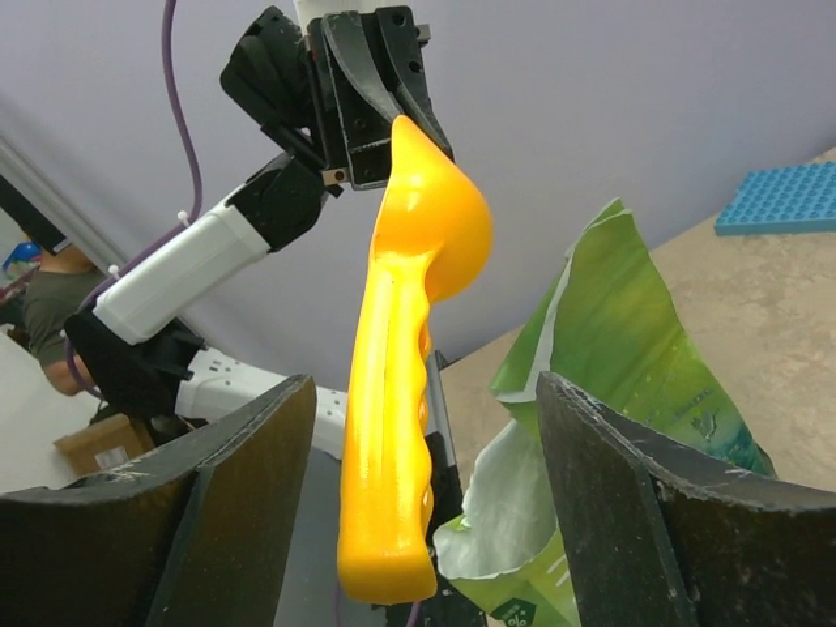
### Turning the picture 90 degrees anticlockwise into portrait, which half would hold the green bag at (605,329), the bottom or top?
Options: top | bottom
top

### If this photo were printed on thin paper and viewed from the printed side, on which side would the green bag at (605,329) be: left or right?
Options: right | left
right

